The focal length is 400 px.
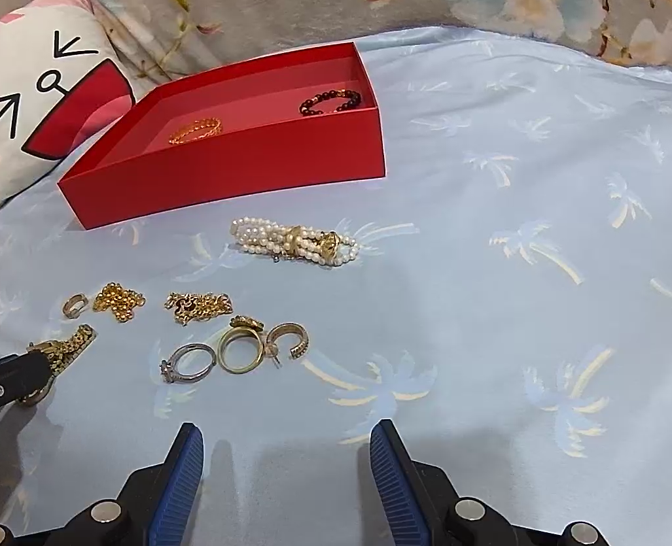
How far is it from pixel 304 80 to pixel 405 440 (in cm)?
42.0

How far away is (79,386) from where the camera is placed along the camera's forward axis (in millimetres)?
162

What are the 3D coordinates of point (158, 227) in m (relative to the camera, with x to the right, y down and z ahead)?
(-0.121, -0.035, 0.262)

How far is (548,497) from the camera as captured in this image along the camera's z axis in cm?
10.2

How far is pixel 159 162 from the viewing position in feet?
0.822

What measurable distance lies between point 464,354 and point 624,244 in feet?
0.428

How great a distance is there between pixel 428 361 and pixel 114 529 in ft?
0.401

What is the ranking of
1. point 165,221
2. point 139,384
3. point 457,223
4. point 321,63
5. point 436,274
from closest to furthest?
1. point 139,384
2. point 436,274
3. point 457,223
4. point 165,221
5. point 321,63

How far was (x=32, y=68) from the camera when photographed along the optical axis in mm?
394

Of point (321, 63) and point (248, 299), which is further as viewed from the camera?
point (321, 63)

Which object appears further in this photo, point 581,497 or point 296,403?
point 296,403

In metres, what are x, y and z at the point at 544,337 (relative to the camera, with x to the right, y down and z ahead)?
(0.087, 0.024, 0.151)

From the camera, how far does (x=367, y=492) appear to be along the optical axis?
11.5 centimetres

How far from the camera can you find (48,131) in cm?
42.5

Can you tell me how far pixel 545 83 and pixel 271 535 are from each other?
438 mm

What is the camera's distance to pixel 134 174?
0.835 feet

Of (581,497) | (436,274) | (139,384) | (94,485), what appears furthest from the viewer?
(436,274)

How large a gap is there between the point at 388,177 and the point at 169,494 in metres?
0.230

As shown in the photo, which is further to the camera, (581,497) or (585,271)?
(585,271)

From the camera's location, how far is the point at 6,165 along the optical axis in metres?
0.394

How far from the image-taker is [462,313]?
0.549 ft

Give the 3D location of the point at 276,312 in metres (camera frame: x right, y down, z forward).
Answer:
(-0.027, 0.018, 0.182)

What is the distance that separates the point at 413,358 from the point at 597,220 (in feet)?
0.495
